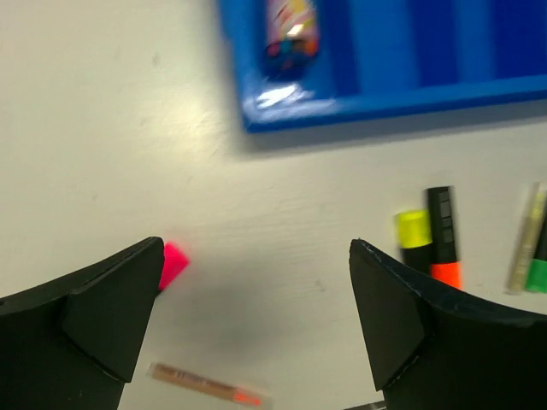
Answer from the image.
Is the pink-tipped black highlighter at <173, 263> inside 7 centimeters of the manipulator's finger tips?

No.

How far past the fingertips, in the pointing direction, is the yellow-tipped highlighter at <414, 235>, in cm? Roughly is fine.

10

Do we move right or left to line up with the yellow-tipped highlighter at <414, 235>?

right

Tell me how far into the scene the thin pink-orange stick at <205, 384> sits, measured from the camera. In cm, please. Roughly is fine.

30

